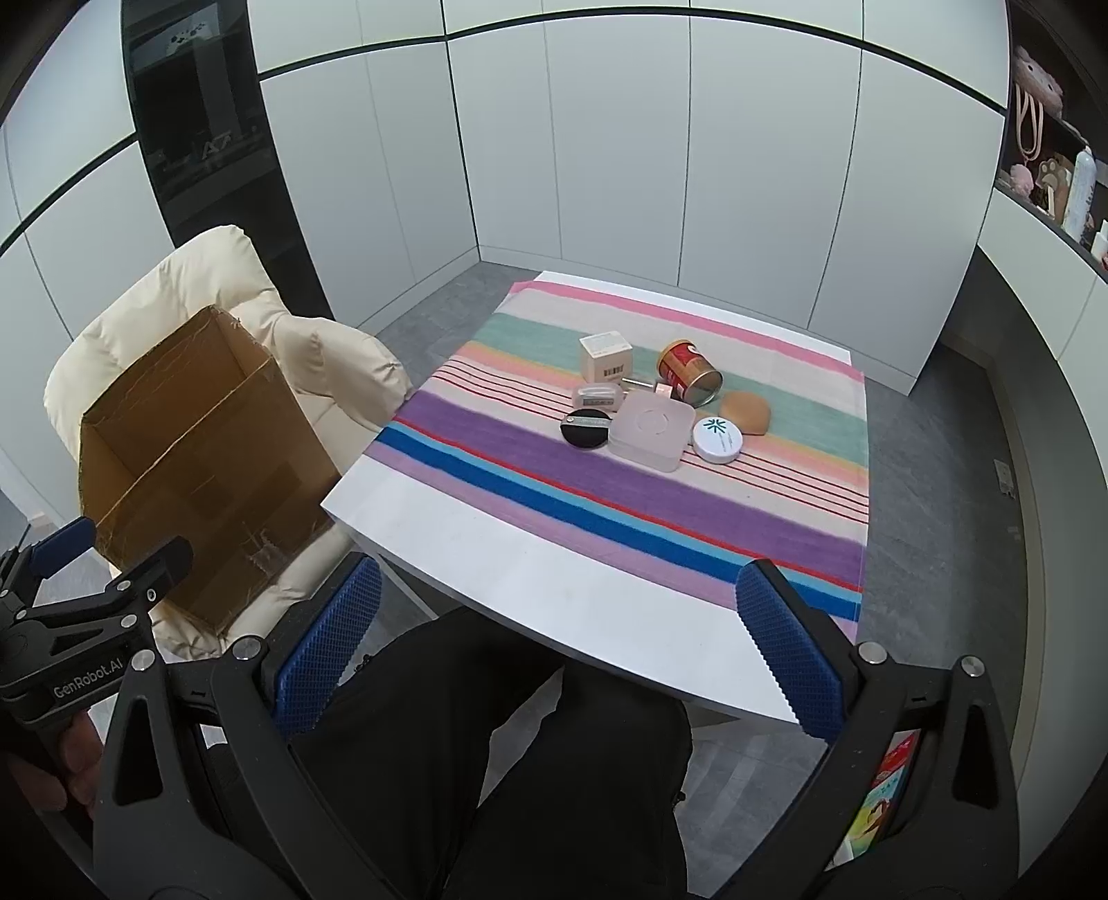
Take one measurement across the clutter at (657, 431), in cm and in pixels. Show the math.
Actual size ~ 8.1 cm
Edge pixels: (616, 415), (687, 444)
Size in the image = sqrt((687 - 616)**2 + (444 - 415)**2) = 77 px
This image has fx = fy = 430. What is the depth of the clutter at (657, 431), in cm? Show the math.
Distance = focal length * actual size / size in the image = 430 * 8.1 / 77 = 45.2 cm
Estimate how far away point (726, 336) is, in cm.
57.9
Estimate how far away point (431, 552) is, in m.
0.388
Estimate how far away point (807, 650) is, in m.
0.067
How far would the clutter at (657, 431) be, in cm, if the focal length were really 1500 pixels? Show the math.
Distance = focal length * actual size / size in the image = 1500 * 8.1 / 77 = 157.8 cm
